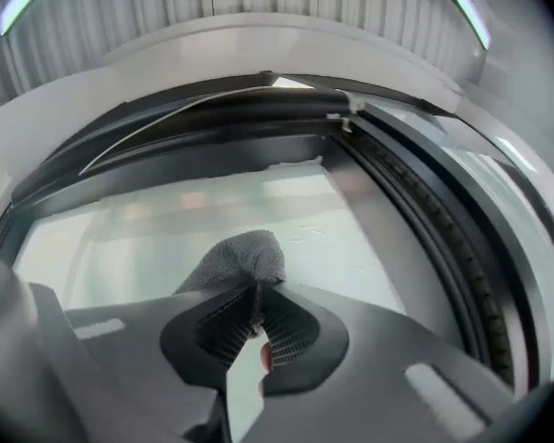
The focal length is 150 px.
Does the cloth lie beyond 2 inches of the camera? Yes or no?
yes
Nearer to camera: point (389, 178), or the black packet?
not in frame
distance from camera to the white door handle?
can't see any white door handle
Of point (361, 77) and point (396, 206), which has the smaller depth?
point (396, 206)
